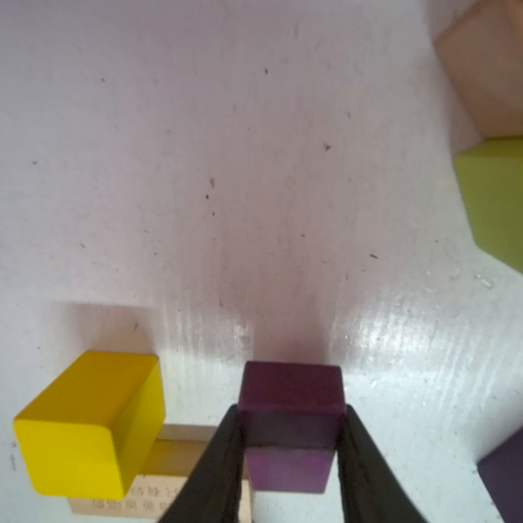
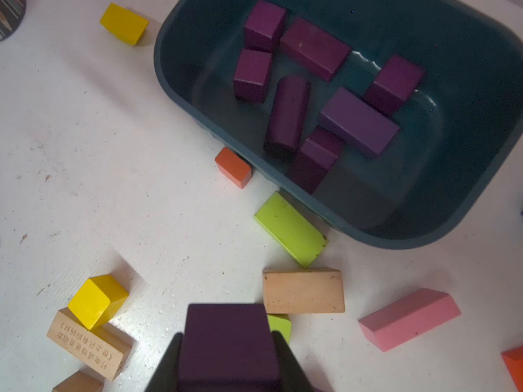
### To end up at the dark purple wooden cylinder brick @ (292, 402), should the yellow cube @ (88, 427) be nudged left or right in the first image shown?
right

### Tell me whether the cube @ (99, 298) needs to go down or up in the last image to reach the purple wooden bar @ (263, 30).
up

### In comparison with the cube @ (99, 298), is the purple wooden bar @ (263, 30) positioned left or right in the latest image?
right

